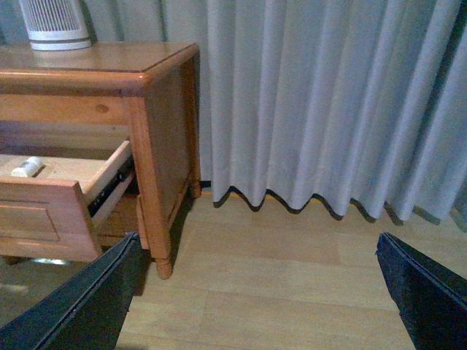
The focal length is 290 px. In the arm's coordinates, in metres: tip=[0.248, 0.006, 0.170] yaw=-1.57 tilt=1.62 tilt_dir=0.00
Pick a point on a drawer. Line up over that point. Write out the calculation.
Drawer: pixel (54, 211)
Spot straight below the gripper: below the picture
Offset right in the picture ≈ -0.239 m
Offset up in the picture ≈ 0.226 m
Picture right, in the arm's axes = (cos(yaw), sin(yaw)) = (cos(-1.57), sin(-1.57)) = (0.001, -1.000)
Picture up, in the arm's axes = (-sin(yaw), cos(yaw)) = (1.000, 0.001)
Move = offset right · picture right + offset up · picture up = -0.239 · (0.001, -1.000) + 0.226 · (1.000, 0.001) = (0.226, 0.239) m
Target = tip + move = (0.248, 0.006) + (0.226, 0.239) = (0.474, 0.245) m
Length of the move = √(0.226² + 0.239²) = 0.329 m
Already lined up (within 0.02 m)? 0.329 ≥ 0.02, so no
